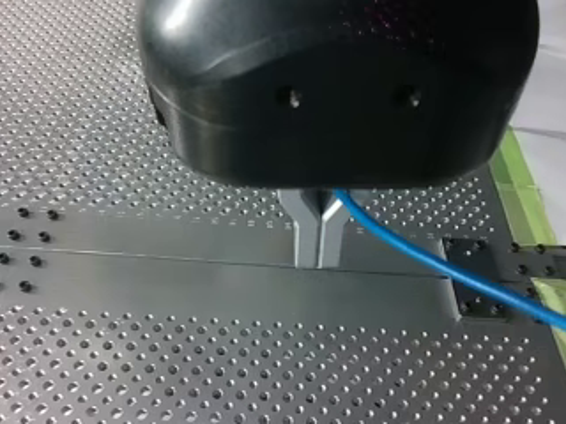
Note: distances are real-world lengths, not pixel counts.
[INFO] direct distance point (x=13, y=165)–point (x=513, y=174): 59.7 centimetres
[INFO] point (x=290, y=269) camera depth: 54.7 centimetres
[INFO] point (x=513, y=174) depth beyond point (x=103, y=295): 17.5 centimetres
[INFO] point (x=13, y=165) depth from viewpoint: 60.6 centimetres
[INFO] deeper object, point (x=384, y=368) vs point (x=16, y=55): point (x=16, y=55)
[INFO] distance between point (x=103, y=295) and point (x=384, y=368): 27.0 centimetres
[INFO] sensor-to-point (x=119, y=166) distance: 62.1 centimetres
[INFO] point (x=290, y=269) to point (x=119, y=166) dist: 23.8 centimetres
